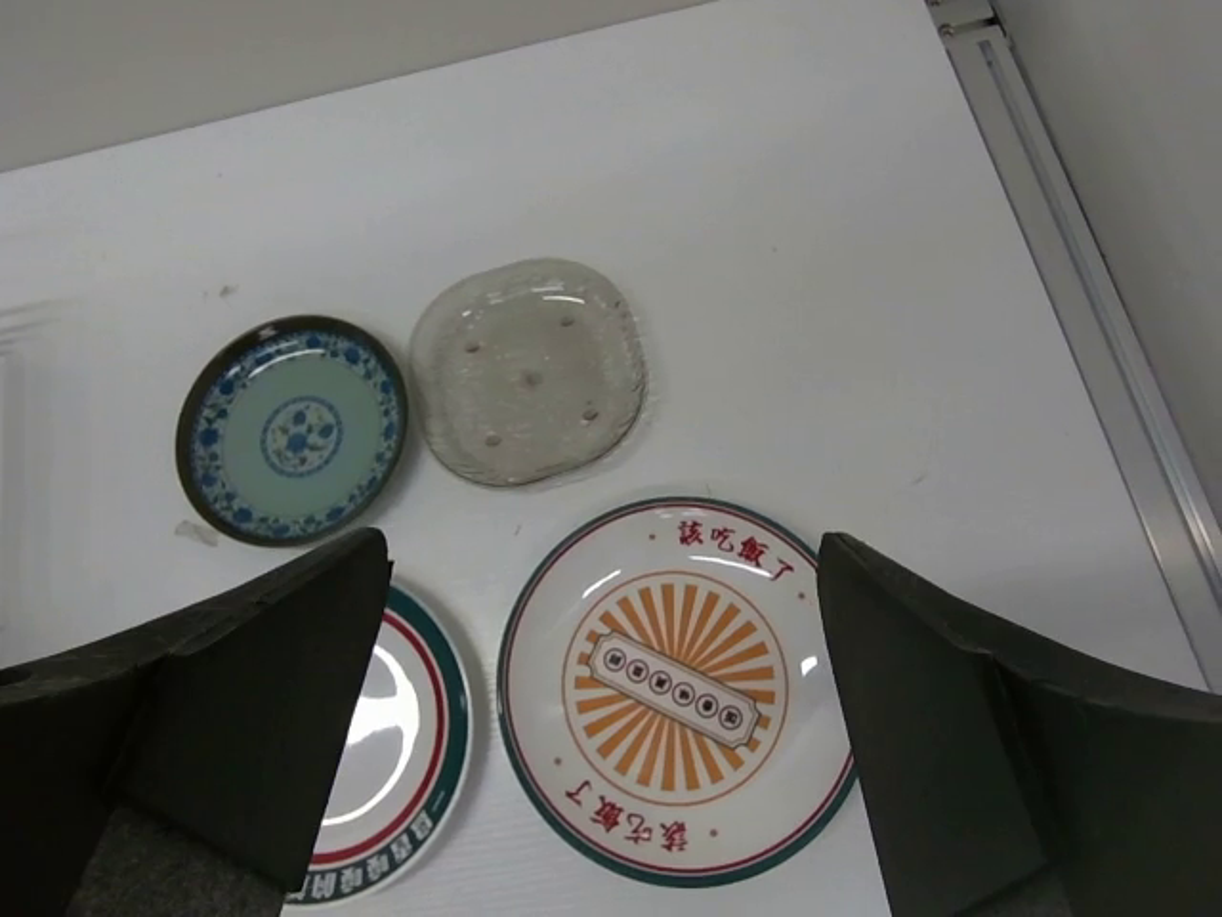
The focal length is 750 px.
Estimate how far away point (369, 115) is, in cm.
54.2
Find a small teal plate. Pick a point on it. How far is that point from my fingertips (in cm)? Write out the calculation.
Where the fingertips would meet: at (598, 549), depth ~ 14.9 cm
Small teal plate: at (294, 415), depth ~ 47.9 cm
Ahead = object depth - fingertip depth = 47.9 - 14.9 = 33.0 cm
Right of the fingertips ~ -20.8 cm
Down from the fingertips ~ -4.3 cm
Straight-line distance = sqrt(ahead**2 + right**2 + down**2) = sqrt(33.0**2 + (-20.8)**2 + (-4.3)**2) = 39.2 cm
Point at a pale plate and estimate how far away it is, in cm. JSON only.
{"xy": [676, 740], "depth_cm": 40.7}
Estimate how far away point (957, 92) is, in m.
0.509
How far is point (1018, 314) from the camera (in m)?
0.462
